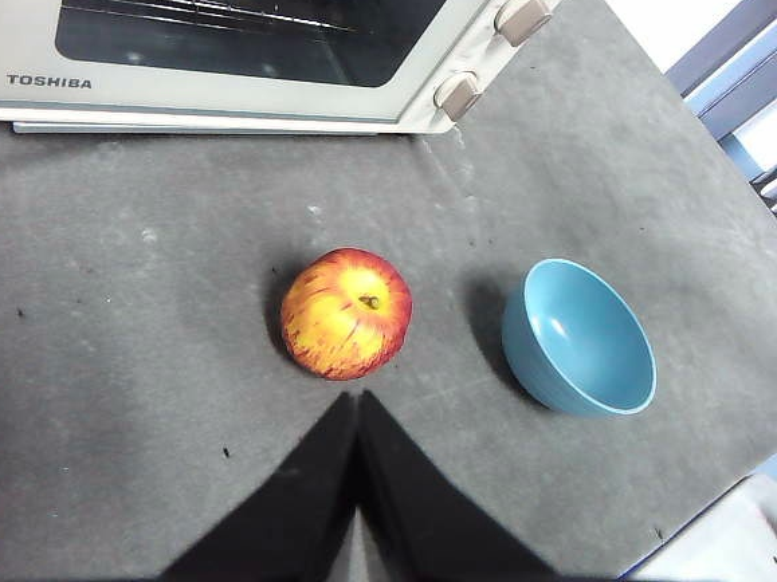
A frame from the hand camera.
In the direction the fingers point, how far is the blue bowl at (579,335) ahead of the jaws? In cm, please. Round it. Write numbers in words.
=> thirty-three centimetres
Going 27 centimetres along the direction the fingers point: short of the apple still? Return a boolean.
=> false
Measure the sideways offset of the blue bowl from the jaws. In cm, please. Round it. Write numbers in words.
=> right: eighteen centimetres
